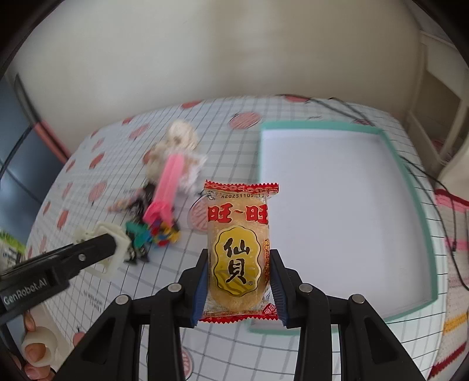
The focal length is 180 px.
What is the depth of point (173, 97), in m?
0.512
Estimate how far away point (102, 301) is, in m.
0.194
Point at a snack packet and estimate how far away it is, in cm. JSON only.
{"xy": [238, 243], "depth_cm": 10.4}
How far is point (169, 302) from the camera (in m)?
0.067
